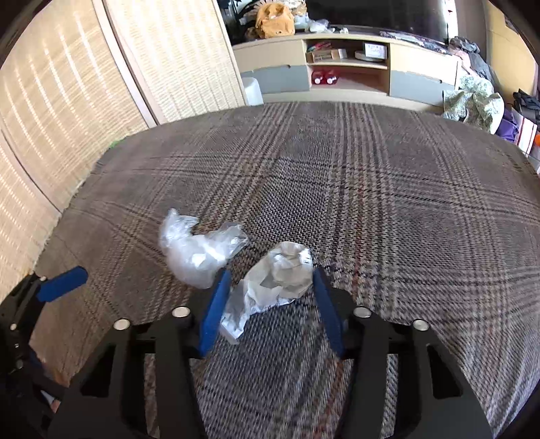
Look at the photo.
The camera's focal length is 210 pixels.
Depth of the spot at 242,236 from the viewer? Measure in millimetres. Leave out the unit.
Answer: 150
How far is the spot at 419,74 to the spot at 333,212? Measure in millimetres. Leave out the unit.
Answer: 1280
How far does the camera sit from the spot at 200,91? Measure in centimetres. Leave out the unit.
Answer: 62.8
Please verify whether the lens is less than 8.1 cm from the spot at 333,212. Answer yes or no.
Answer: no
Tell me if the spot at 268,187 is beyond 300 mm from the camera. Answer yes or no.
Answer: no
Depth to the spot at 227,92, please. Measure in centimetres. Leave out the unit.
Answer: 74.7
